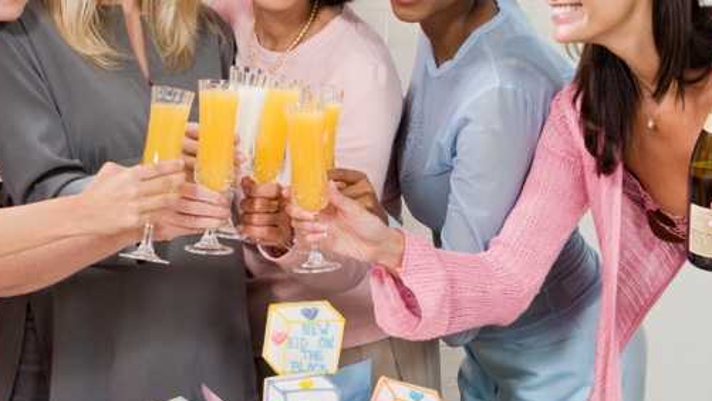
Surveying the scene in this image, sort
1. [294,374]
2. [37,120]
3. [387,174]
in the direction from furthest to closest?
[387,174]
[37,120]
[294,374]

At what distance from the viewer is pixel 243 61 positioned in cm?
259

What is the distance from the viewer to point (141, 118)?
93.8 inches

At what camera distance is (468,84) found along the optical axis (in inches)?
100

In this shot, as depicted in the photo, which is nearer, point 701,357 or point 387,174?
point 387,174

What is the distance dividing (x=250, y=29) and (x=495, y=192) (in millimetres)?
532

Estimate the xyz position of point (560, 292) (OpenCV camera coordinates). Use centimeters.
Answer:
(37, 16, 271)

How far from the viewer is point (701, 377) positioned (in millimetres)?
3807

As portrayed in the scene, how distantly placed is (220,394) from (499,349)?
0.53 m

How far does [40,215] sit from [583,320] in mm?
1089

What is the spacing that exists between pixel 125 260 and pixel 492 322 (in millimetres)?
597

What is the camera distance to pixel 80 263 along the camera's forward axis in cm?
223

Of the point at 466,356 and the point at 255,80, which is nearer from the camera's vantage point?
the point at 255,80

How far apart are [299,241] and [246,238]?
0.10m

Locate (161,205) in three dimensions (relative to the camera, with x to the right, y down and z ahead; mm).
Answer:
(-268, 7, 2052)

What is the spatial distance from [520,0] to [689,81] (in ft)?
3.89

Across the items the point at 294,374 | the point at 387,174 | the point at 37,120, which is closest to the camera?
the point at 294,374

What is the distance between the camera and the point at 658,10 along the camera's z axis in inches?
90.8

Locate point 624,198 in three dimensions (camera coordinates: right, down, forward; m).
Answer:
(0.44, 0.00, 2.46)

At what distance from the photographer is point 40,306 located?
247 centimetres

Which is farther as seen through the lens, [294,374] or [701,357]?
[701,357]

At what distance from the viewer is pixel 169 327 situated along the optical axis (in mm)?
2400

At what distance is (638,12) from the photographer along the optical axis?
2298 mm
